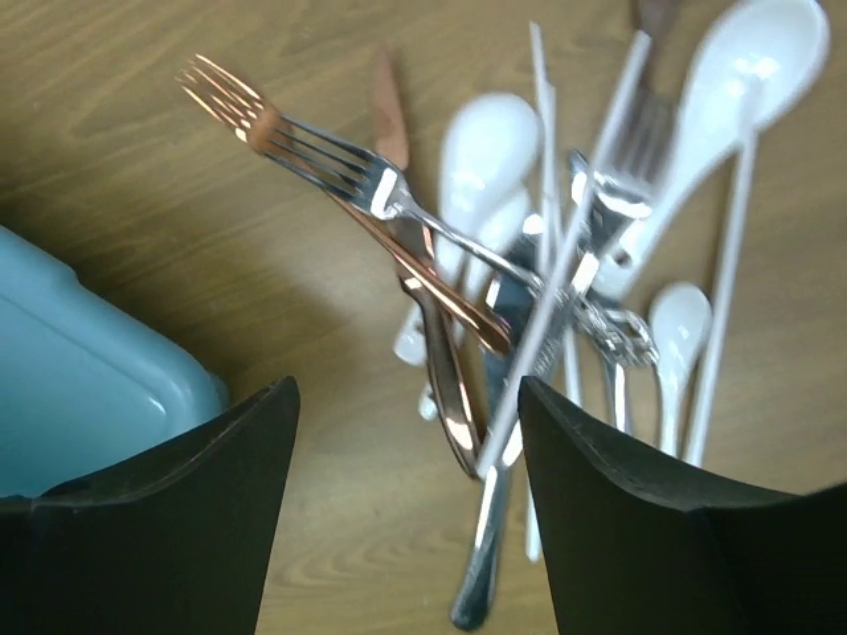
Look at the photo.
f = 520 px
> Scanning the image from left to right, is the white plastic spoon at (490, 146) passed before the coppery metal fork at (232, 106)?
no
> Cropping steadily from the left border, which object starts losing pixels first: the coppery metal fork at (232, 106) or the white plastic spoon at (490, 146)?
the coppery metal fork
> Would you be wrong to say the pale thin chopstick at (725, 278) is in neither the centre nor the left of the picture?
no
